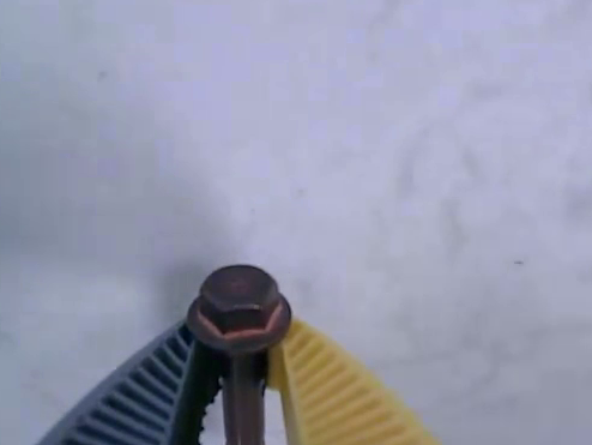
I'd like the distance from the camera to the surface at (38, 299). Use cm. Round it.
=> 14 centimetres
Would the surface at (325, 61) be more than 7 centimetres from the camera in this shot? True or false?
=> true
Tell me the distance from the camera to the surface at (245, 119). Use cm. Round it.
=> 12 centimetres
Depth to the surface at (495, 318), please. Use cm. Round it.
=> 15 centimetres
